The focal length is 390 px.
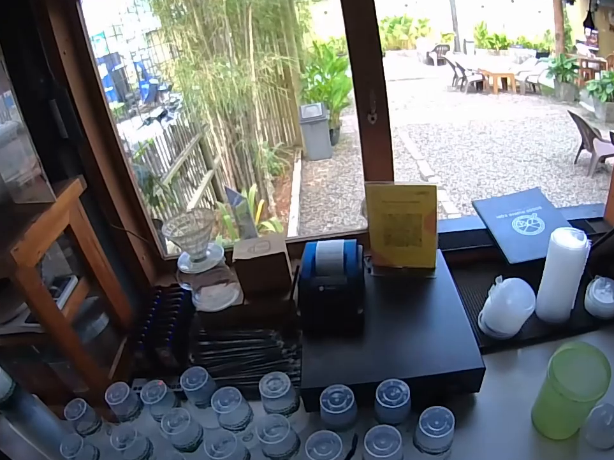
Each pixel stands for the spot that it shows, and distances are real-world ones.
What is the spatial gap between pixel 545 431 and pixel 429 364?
271 mm

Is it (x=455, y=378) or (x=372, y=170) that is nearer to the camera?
(x=455, y=378)

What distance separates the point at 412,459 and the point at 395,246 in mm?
465

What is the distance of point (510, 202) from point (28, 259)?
1.23m

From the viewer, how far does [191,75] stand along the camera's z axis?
298.6cm

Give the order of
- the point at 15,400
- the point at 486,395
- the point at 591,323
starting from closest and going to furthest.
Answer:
the point at 15,400 < the point at 486,395 < the point at 591,323

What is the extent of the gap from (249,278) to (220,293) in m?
0.08

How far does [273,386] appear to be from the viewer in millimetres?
647

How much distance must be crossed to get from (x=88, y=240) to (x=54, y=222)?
136 mm

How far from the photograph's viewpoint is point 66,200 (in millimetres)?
683

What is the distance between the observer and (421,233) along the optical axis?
2.711 ft

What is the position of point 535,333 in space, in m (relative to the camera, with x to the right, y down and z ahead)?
(0.530, 0.225, 0.772)

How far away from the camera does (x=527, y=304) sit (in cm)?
70.7

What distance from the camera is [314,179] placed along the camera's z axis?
13.827 feet

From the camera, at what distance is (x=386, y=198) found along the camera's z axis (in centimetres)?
80.8

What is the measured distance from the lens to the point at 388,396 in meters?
0.58

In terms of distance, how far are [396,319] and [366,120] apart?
0.45m

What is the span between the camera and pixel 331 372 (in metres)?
0.67

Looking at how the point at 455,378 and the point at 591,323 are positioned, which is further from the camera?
the point at 591,323

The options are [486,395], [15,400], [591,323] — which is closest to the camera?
[15,400]

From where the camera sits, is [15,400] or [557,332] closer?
[15,400]

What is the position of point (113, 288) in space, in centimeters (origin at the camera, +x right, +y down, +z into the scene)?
(-45.4, 13.0, 83.5)

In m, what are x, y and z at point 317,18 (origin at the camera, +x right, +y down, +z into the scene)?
(0.204, -3.842, 6.378)
